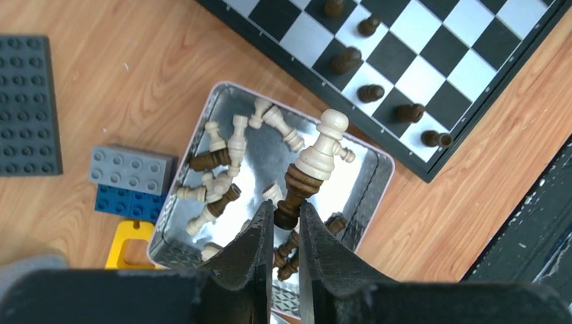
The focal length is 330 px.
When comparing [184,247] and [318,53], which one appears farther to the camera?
[184,247]

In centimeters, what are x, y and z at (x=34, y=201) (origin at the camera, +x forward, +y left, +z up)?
(32.4, 24.7, -3.9)

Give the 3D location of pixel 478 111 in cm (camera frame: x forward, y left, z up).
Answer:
(31.0, -18.3, 4.8)

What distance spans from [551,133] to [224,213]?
1.150 ft

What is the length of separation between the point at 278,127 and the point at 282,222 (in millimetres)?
181

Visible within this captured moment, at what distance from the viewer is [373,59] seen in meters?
0.302

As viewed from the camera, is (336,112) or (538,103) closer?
(336,112)

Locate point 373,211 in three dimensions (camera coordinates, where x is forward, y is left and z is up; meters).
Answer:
(0.291, -0.078, -0.044)

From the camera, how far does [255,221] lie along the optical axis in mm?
115

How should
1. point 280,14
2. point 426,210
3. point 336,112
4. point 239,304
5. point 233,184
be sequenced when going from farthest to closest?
point 426,210 → point 233,184 → point 280,14 → point 336,112 → point 239,304

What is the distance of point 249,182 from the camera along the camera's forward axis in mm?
329

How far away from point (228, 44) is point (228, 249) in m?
0.264

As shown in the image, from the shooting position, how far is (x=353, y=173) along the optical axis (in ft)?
1.089

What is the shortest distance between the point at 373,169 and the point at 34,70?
1.080ft

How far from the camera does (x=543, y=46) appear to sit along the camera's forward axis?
0.328 meters

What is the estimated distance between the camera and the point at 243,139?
311 mm

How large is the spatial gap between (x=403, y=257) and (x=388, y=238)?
0.092 feet

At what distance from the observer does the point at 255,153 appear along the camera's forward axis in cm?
32.5

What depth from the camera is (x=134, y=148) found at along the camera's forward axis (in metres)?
0.312

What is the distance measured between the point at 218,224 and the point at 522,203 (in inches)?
12.83

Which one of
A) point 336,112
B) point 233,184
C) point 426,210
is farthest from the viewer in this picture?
point 426,210

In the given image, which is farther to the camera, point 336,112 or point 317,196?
point 317,196

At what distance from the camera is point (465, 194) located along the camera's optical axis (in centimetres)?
34.3
